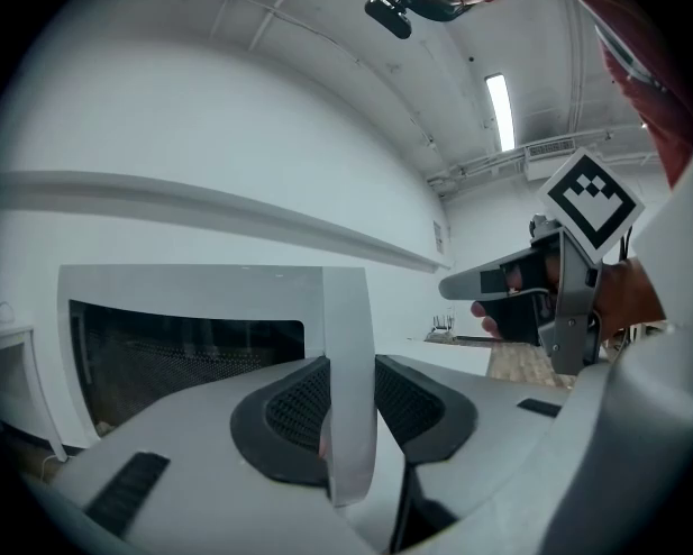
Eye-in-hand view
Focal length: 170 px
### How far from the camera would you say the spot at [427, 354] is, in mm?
roughly 579 mm

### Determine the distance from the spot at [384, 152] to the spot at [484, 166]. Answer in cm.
roughly 200.2 cm

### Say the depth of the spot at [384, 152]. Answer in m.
roughly 1.751 m

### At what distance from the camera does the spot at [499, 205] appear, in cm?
roughly 234.3 cm

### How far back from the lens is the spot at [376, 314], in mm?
roughly 1565 mm

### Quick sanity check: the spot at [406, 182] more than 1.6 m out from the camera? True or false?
true

